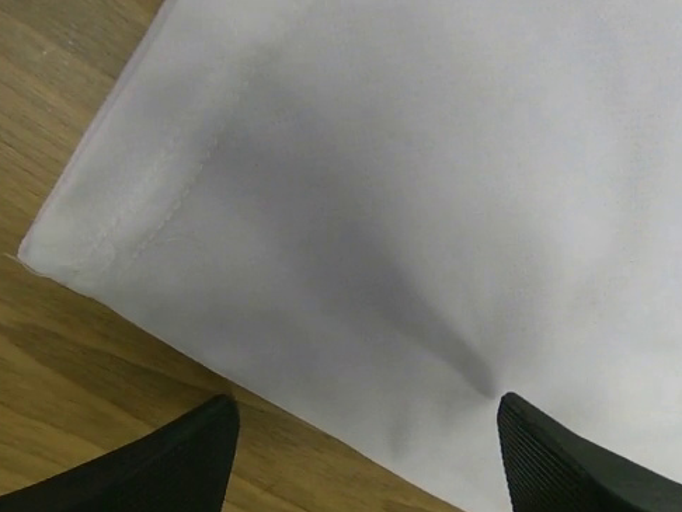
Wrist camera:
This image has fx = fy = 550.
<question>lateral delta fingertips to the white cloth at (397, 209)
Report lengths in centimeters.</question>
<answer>0.9 cm to the right</answer>
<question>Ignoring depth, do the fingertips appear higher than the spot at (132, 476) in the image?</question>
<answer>yes</answer>
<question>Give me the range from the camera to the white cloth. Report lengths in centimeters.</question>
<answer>12.9 cm</answer>
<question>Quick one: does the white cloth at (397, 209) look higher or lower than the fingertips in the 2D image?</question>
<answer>higher</answer>
